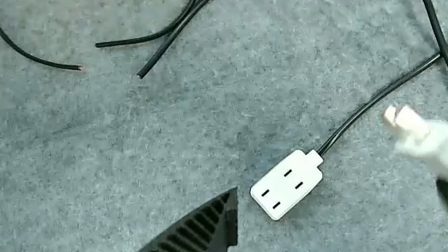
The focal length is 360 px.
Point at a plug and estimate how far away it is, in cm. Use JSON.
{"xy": [294, 178], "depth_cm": 25.6}
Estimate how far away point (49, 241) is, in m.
0.296
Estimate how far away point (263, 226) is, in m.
0.278
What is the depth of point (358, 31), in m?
0.265
